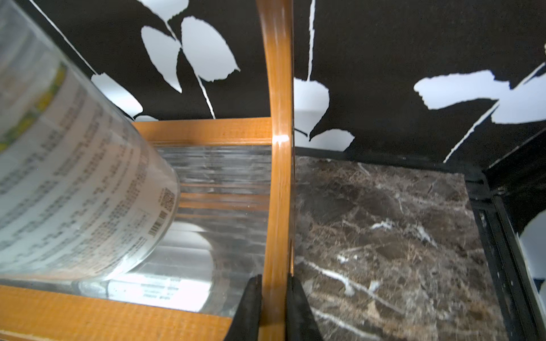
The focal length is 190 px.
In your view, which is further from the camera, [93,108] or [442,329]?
[442,329]

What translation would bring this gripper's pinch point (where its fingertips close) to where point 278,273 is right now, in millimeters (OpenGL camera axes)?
(3, 13, 16)

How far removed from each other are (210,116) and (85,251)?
30.3 centimetres

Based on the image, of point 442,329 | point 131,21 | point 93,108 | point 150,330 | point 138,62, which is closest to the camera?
point 93,108

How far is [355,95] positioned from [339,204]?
14.0 centimetres

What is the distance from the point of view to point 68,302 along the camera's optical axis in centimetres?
9.9

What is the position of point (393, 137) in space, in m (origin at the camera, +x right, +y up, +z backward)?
(0.186, 0.054, -0.289)

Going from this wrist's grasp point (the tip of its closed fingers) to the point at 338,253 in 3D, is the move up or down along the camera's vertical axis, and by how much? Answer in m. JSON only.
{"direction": "down", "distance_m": 0.043}

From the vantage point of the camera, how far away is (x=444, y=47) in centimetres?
18.9

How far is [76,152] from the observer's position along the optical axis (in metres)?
0.061

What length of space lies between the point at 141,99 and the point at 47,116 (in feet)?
1.202

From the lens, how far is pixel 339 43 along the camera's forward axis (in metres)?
0.207

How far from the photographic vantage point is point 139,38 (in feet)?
0.853

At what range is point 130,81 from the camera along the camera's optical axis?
323mm

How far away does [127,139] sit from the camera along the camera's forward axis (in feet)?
0.264

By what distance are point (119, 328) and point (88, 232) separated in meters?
0.050

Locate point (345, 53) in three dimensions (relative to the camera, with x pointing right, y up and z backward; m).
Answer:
(0.084, 0.127, -0.214)

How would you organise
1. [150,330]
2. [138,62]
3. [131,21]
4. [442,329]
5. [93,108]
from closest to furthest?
[93,108] → [150,330] → [442,329] → [131,21] → [138,62]

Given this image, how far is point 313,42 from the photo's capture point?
0.212m

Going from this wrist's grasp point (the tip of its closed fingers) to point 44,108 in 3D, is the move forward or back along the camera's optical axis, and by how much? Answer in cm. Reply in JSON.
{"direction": "back", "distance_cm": 4.2}

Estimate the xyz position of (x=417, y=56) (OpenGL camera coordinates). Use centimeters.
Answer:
(15.4, 11.6, -20.0)

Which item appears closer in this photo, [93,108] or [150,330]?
[93,108]

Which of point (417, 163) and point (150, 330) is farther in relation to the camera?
point (417, 163)

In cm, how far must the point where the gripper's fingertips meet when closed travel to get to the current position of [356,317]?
17.9

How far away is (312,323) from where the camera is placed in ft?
0.208

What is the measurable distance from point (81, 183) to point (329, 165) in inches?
11.49

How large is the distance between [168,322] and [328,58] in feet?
0.850
